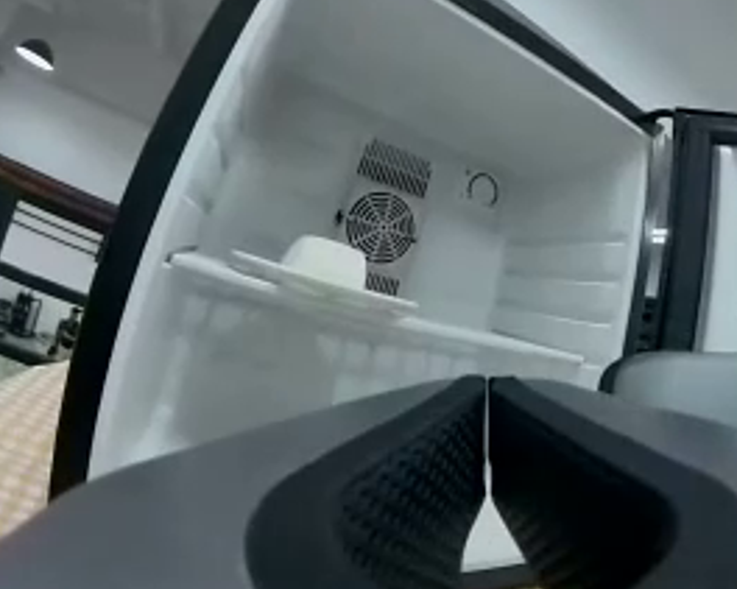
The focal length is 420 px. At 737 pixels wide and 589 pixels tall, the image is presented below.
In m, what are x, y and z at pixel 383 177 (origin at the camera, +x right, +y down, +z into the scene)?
(0.015, -0.133, 0.474)

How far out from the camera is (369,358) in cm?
49.6

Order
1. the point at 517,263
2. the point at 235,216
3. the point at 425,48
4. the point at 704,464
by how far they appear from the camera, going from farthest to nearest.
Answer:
the point at 517,263 → the point at 235,216 → the point at 425,48 → the point at 704,464

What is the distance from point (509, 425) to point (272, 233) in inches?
14.99

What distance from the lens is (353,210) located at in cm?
46.4

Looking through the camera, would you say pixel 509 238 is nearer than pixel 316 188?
No

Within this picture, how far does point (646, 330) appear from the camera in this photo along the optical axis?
1.065ft

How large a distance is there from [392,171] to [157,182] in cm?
30.3

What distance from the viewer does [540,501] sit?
0.10 metres

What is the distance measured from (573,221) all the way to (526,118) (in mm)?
127

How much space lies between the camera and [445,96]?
0.39 meters

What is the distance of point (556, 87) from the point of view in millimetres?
313

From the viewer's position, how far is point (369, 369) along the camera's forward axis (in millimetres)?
497

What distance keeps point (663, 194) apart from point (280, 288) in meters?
0.34

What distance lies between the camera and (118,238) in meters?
0.22

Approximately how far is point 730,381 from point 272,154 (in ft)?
1.44

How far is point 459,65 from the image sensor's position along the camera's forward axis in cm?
32.9

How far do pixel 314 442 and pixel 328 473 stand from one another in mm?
12

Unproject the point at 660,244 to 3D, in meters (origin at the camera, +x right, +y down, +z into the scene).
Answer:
(0.259, -0.034, 0.321)

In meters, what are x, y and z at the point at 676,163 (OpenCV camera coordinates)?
(0.282, -0.110, 0.308)

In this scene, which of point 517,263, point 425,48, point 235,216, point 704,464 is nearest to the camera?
point 704,464

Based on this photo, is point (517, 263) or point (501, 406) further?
point (517, 263)

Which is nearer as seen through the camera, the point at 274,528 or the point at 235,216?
the point at 274,528
